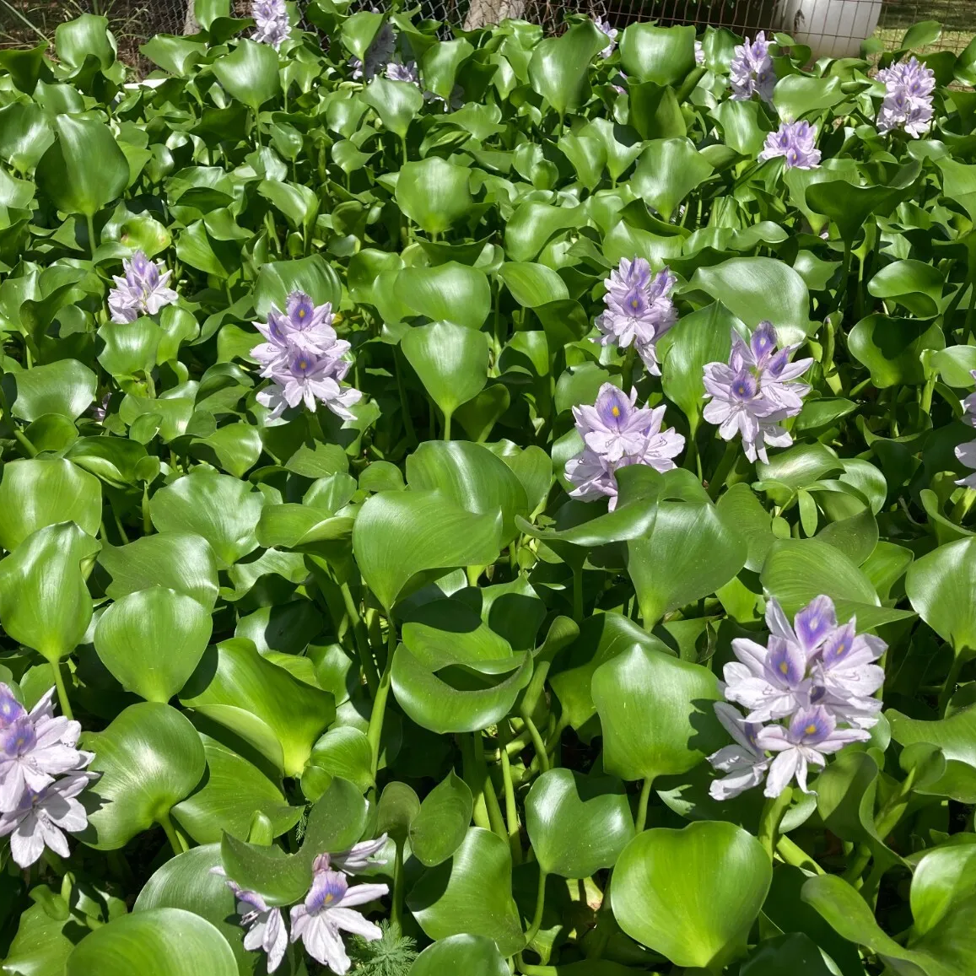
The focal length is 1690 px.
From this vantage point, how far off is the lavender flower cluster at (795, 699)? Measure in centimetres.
104.1 centimetres from the camera.

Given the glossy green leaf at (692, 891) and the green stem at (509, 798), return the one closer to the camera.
The glossy green leaf is closest.

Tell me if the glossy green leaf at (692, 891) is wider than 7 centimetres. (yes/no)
Yes.

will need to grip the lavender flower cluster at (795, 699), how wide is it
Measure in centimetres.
Around 9.8 centimetres across.

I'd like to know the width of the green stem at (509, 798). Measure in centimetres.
About 1.0 centimetres across.

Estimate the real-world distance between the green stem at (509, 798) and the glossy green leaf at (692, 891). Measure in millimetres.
Roughly 236 millimetres in a straight line.

